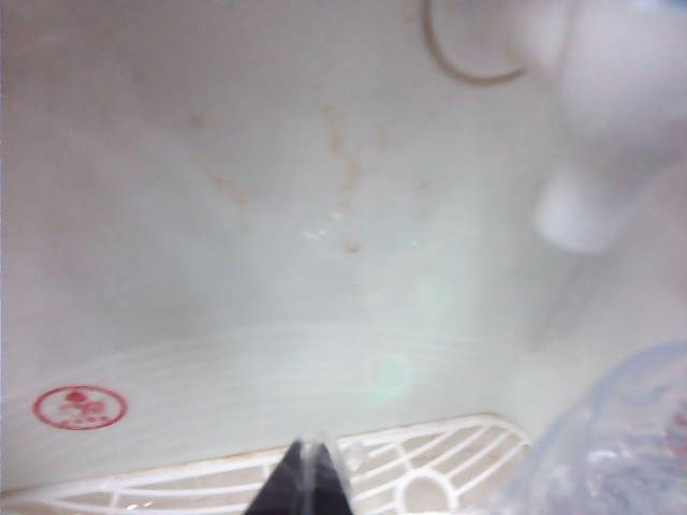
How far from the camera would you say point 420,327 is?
0.154 meters

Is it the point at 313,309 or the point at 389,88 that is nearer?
the point at 389,88

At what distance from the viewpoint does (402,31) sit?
9.0 cm

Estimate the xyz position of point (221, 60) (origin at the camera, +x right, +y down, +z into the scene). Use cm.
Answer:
(-2.3, -3.5, 8.7)

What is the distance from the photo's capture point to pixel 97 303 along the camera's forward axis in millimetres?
119

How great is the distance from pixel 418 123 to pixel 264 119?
0.032 meters

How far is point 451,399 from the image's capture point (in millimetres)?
191

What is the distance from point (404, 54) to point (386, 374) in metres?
0.110

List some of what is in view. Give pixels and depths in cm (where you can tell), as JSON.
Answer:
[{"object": "white tap spout", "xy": [585, 209], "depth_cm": 13.3}, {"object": "drip grate", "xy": [429, 473]}, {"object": "plastic mug", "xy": [628, 439]}]

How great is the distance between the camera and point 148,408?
0.499ft

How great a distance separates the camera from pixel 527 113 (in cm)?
10.8

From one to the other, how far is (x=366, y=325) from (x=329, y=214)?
0.046 meters

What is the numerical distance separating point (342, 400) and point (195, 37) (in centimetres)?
12.9

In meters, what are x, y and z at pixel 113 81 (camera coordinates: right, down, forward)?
(-0.042, -0.031, 0.086)

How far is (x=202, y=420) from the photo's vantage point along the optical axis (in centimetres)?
16.3

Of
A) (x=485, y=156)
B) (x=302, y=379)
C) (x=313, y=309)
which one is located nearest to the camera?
(x=485, y=156)

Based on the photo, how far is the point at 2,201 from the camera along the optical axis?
9.6cm

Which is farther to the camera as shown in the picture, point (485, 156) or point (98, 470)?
point (98, 470)
